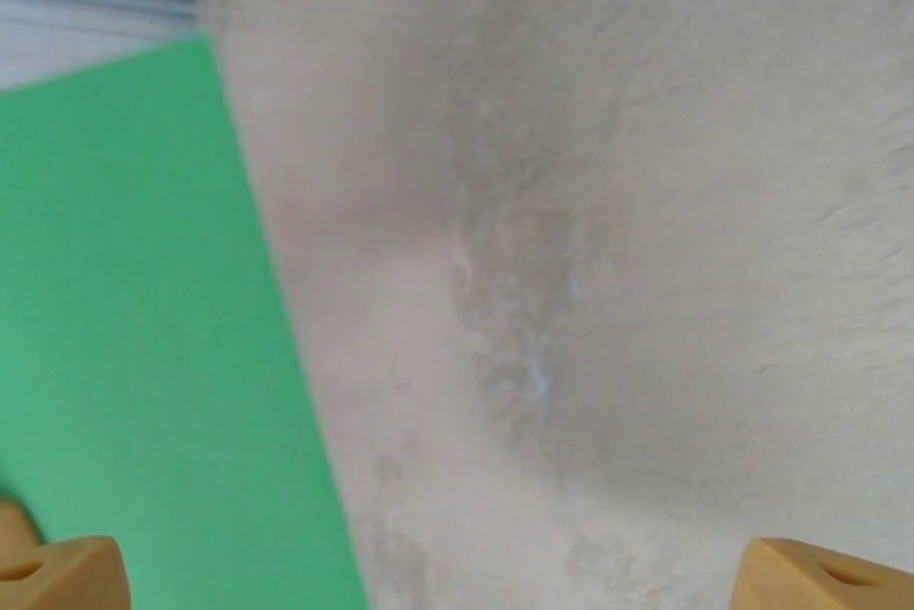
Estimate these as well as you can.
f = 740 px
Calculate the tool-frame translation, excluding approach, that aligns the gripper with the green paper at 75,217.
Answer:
2.9 in to the left / 0.8 in up
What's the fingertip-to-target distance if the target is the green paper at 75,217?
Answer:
roughly 4.2 in
